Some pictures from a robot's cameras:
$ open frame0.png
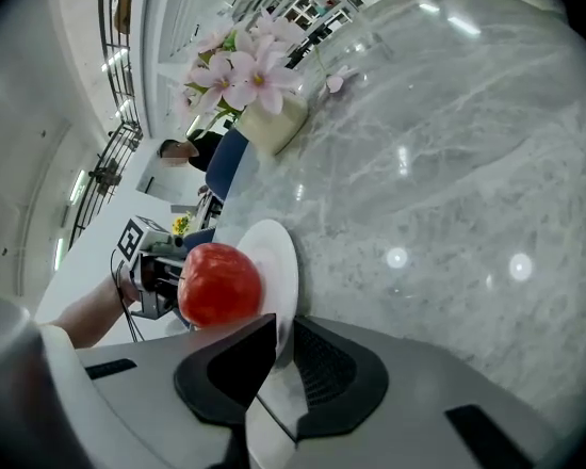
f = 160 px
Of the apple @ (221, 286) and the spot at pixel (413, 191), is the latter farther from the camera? No.
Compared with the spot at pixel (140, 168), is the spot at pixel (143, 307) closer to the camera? Yes.
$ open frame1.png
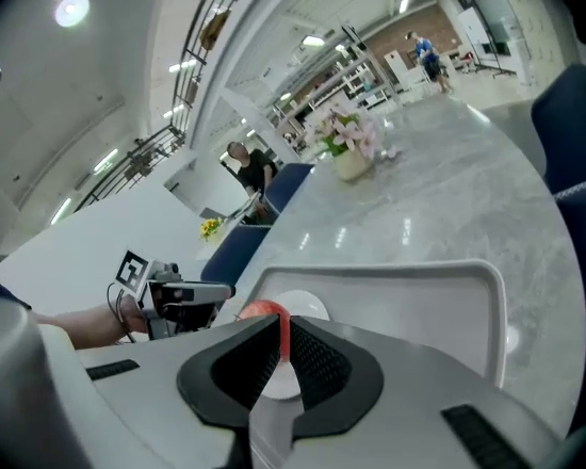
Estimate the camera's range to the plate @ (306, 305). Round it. ~0.24m.
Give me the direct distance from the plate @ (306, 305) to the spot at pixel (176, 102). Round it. ~5.62m.
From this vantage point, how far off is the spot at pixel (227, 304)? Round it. ~0.43m.
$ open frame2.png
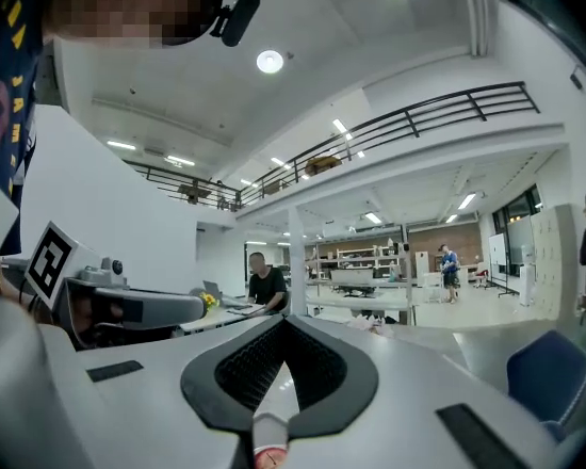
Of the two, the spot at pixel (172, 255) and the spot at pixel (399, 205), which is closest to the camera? The spot at pixel (172, 255).
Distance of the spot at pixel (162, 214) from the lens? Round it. ~2.28m.
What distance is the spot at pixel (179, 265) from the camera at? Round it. ~2.43m.
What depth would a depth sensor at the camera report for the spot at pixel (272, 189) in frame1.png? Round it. ~0.78m.
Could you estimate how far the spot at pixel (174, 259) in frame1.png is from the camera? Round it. ~2.32m.
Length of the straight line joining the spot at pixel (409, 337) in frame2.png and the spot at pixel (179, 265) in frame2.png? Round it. ~3.15m.
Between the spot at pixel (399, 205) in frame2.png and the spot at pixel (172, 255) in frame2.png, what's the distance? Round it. ~5.29m.
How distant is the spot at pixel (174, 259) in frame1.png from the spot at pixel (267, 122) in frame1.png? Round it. ~2.99m.
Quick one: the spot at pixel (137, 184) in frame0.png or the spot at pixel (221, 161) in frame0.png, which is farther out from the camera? The spot at pixel (137, 184) in frame0.png.
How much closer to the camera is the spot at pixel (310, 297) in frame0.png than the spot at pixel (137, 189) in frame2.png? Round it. 1.81m.
